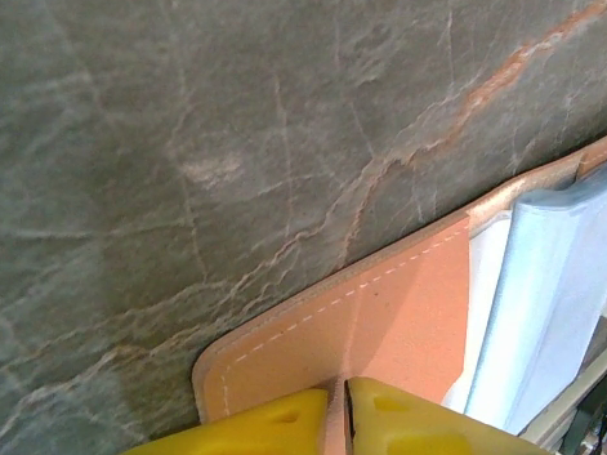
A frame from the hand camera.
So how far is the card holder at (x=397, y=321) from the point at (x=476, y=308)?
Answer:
about 3.3 centimetres
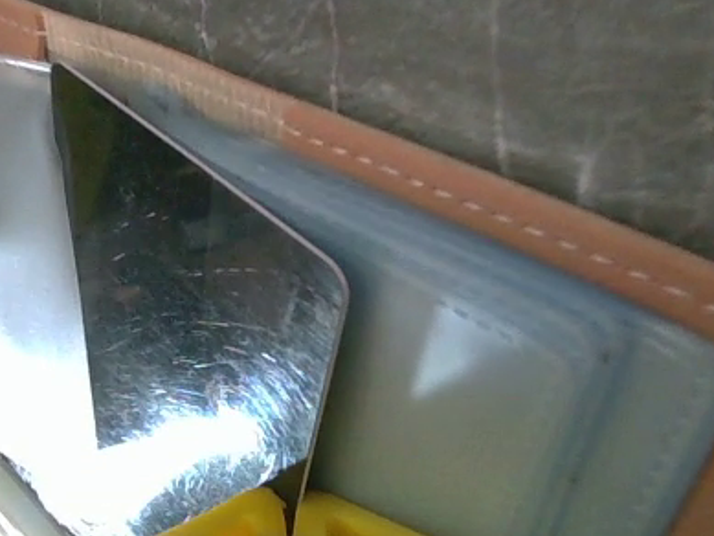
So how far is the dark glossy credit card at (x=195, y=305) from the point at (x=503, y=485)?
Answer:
about 4.5 centimetres
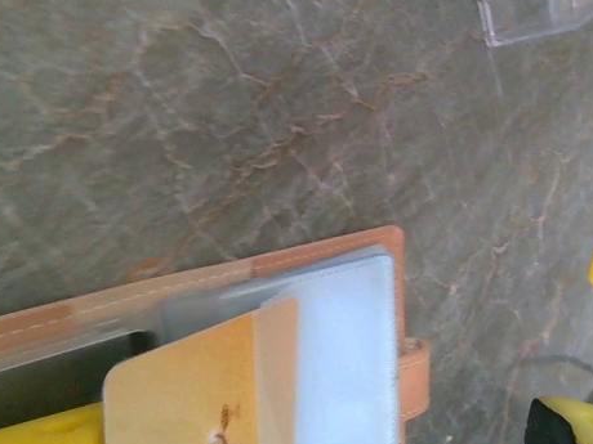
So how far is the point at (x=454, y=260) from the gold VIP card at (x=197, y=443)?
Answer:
about 13.0 centimetres
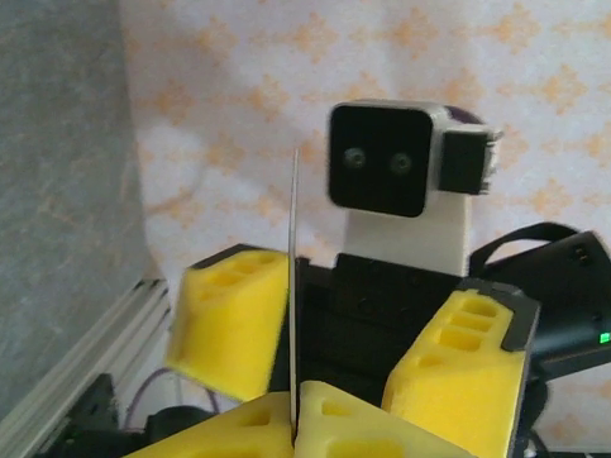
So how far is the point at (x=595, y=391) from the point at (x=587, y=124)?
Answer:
about 39.2 centimetres
